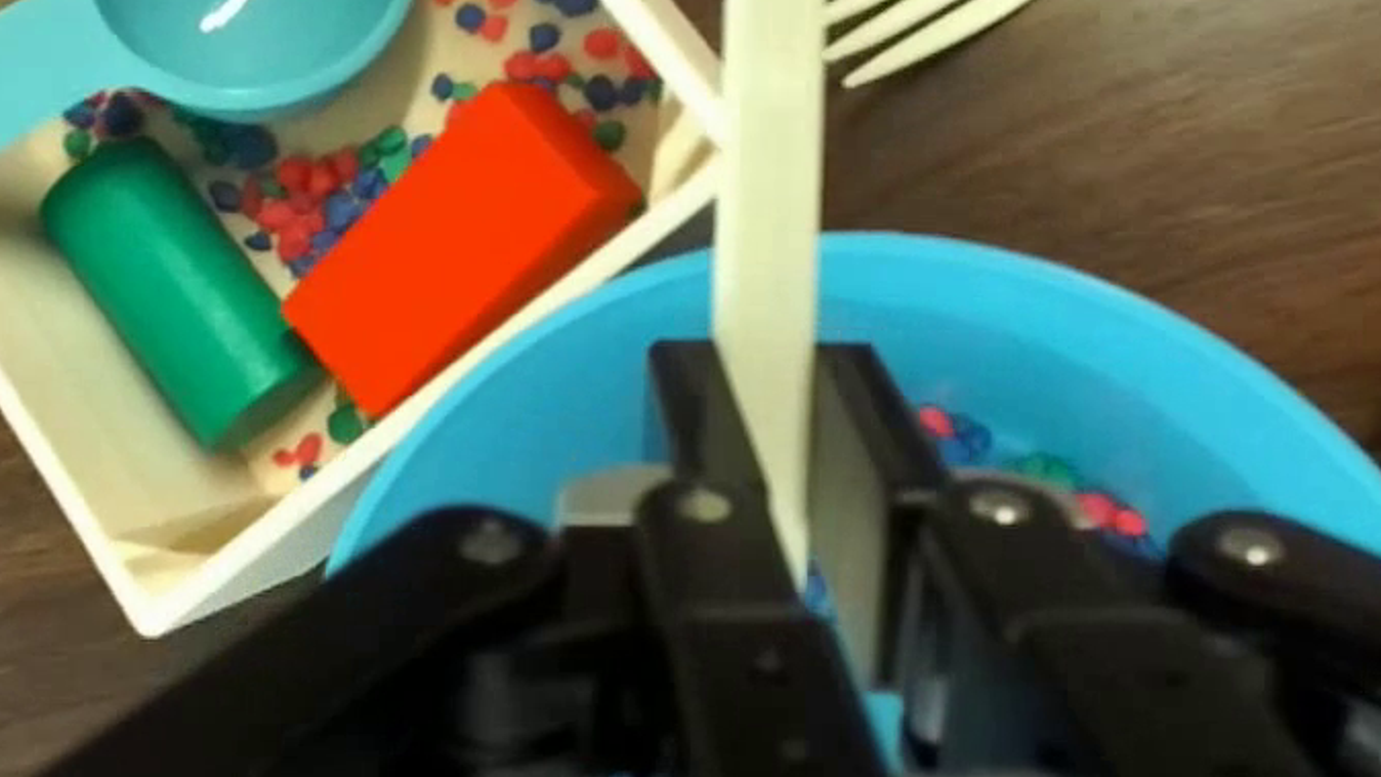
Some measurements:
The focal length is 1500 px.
Input: Width across the green cylinder, please.
Output: 2.9 centimeters
Input: Between the cream spoon and the red block, which is further from where the shot was taken?
Output: The red block
Input: How long is the green cylinder in reality?
Output: 6.4 centimeters
